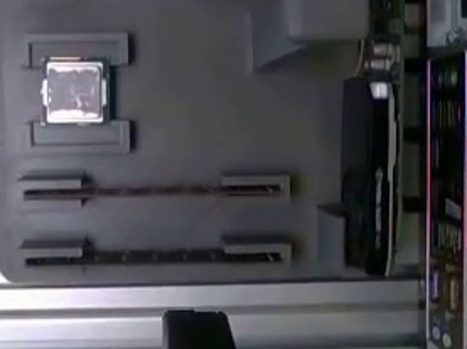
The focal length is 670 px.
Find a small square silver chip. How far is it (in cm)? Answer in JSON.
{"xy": [75, 85], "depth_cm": 35.7}
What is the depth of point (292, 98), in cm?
37.0
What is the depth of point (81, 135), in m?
0.362
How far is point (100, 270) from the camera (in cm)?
36.6
